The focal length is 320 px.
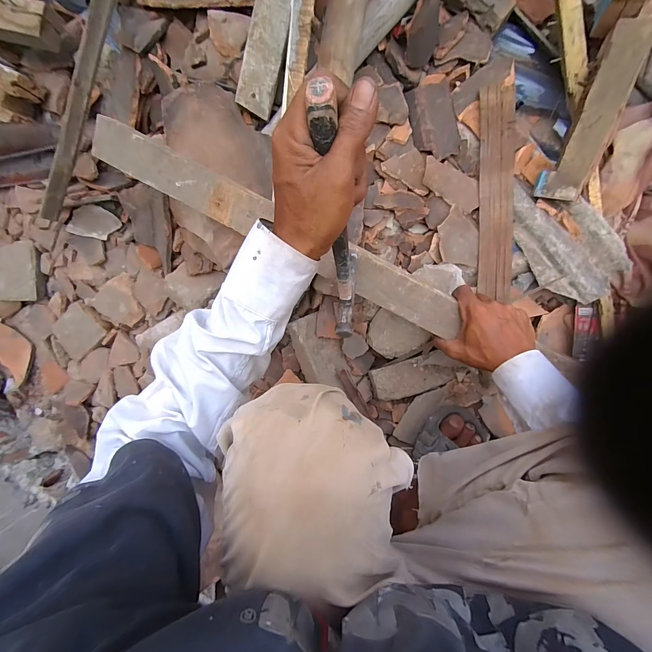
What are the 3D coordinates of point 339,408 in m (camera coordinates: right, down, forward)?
(0.009, 0.057, 0.219)

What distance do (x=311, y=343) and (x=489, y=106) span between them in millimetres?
498

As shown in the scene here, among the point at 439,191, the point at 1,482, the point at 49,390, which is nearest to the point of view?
the point at 439,191

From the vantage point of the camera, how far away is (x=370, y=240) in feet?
1.90

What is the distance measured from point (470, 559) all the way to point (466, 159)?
57.5cm

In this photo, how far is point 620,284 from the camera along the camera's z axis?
52.0 centimetres

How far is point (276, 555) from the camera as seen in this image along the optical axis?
0.19 m

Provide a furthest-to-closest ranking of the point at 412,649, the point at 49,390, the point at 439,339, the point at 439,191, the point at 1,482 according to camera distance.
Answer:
the point at 49,390 → the point at 1,482 → the point at 439,191 → the point at 439,339 → the point at 412,649

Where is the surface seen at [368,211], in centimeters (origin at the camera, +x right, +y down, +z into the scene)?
(7.6, -20.7, 57.2)

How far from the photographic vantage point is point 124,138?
17.53 inches

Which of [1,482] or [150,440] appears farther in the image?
[1,482]

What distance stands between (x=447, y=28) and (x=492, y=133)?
0.20 meters

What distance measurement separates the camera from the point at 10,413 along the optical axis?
0.87 m

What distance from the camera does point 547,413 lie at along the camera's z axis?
1.182 ft

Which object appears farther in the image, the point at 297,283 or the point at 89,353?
the point at 89,353

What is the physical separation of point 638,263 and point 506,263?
0.646 ft

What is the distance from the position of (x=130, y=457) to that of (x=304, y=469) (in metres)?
0.16

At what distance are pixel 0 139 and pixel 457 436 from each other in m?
1.13

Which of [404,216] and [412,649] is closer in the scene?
[412,649]

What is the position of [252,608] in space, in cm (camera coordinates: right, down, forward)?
(-4.0, 15.4, 17.2)

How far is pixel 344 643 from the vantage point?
16.8 cm

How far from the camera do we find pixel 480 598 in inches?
9.49

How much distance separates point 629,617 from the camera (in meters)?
0.20
